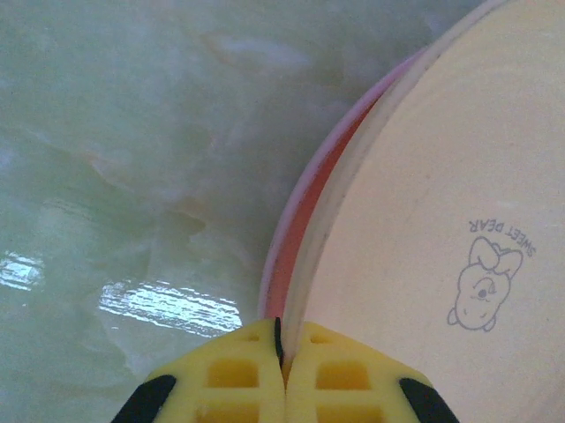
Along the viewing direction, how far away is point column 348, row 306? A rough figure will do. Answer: Roughly 0.12 meters.
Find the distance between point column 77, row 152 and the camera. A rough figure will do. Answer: The camera is 0.10 meters from point column 77, row 152.
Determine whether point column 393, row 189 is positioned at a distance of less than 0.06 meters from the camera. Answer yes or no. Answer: No
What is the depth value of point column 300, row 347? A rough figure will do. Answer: I'd say 0.07 meters.
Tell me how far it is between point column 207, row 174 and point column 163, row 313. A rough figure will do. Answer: That's roughly 0.05 meters.
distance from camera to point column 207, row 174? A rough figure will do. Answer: 0.12 meters from the camera.
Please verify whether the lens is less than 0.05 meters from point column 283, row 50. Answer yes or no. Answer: No
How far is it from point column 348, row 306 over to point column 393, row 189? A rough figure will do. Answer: ~0.04 meters
